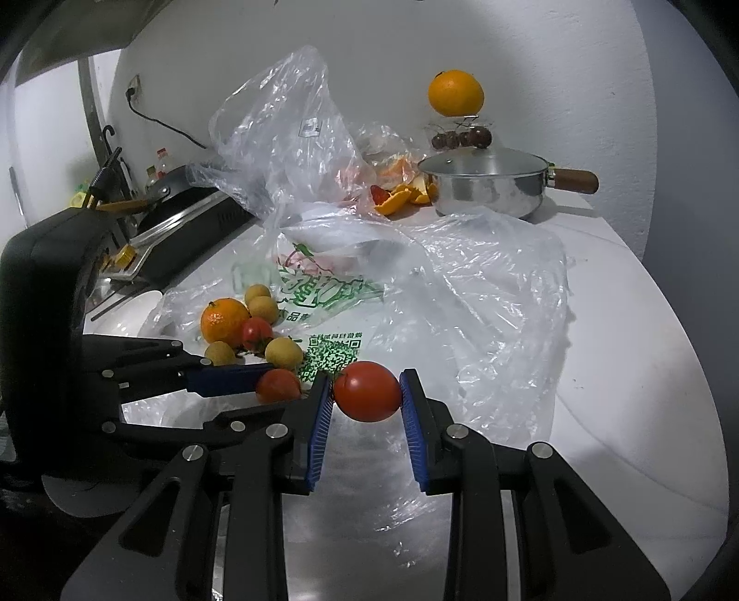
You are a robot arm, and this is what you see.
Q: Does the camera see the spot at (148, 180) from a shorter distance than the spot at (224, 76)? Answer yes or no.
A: no
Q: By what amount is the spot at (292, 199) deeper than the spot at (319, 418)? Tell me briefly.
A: The spot at (292, 199) is farther by 10.4 inches.
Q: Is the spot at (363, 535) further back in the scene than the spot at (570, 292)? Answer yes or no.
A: no
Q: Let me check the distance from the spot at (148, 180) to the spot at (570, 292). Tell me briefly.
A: approx 44.7 inches
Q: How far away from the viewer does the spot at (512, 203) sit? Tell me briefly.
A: That's 10.4 inches.
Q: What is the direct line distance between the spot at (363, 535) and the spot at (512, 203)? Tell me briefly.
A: roughly 12.3 inches
